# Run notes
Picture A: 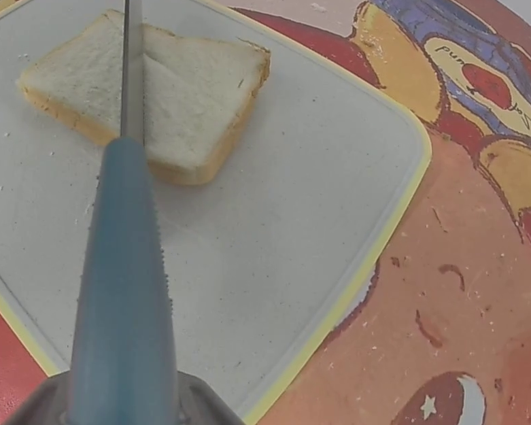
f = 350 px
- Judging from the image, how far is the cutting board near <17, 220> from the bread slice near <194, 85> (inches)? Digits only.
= 4
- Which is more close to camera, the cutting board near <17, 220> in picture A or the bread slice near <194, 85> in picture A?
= cutting board
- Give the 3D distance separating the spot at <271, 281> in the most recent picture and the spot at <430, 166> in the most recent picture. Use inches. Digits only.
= 4
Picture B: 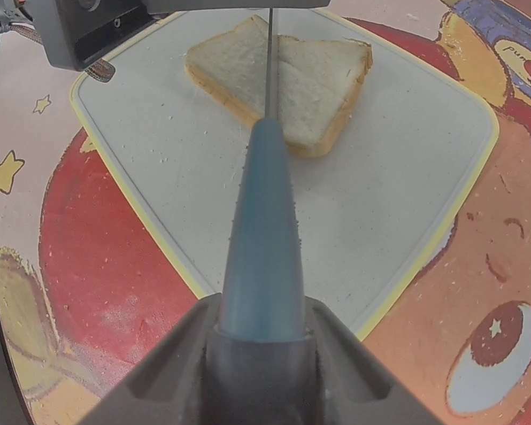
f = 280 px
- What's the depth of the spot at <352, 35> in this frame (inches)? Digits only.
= 7
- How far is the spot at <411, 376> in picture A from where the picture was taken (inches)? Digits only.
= 5
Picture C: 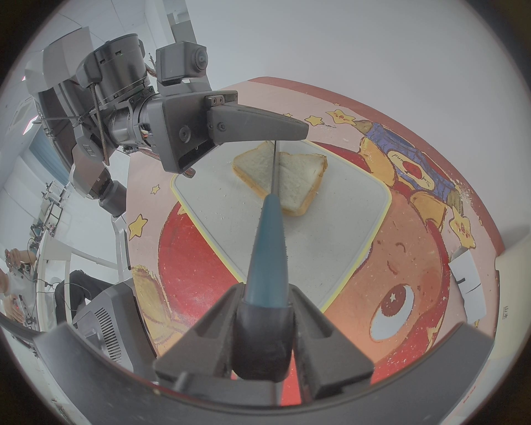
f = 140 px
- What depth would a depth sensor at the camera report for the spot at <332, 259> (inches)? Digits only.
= 5
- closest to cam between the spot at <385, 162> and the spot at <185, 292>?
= spot at <185, 292>
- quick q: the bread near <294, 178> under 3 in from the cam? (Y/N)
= N
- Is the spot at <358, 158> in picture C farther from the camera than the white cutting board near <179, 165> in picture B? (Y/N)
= Y
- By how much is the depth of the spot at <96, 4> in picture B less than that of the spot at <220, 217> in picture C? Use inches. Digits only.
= 3
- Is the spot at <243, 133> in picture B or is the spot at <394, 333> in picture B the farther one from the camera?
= spot at <243, 133> in picture B
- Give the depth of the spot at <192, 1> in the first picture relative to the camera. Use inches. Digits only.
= 8
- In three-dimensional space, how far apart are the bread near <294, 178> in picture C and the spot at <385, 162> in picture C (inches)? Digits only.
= 6
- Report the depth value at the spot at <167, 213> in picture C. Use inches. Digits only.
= 7
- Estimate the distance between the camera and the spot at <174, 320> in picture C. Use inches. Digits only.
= 4
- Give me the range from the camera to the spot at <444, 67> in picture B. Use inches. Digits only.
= 6
